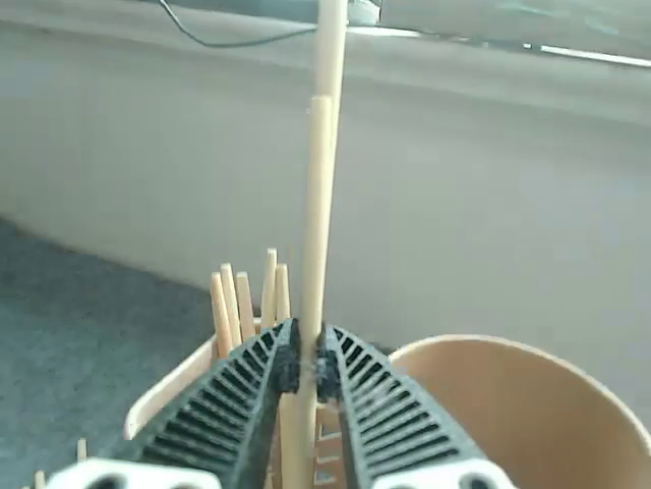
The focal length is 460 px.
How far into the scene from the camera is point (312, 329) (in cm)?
12.4

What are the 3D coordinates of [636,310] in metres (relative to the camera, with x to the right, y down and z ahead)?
(0.220, 0.048, 0.338)

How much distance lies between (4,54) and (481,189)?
1.663 feet

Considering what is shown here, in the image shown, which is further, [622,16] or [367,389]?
[622,16]

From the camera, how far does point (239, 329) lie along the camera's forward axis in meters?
0.182

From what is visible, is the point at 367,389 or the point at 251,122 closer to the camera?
the point at 367,389

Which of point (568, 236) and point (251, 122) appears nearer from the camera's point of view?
point (568, 236)

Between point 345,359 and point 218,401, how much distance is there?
31 millimetres

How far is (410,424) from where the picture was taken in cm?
8.9

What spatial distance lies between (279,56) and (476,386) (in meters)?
0.282

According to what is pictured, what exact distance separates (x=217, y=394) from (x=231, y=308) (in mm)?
85

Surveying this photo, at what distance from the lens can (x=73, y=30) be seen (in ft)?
1.378

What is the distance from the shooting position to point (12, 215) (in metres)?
0.577

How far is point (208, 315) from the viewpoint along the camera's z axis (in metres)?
0.451

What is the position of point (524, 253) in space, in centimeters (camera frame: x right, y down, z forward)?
(14.4, 0.6, 35.4)

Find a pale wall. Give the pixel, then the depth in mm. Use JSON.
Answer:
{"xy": [487, 204], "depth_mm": 351}

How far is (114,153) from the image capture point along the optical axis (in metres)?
0.474

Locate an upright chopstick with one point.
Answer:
(320, 204)

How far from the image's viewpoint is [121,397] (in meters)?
0.349
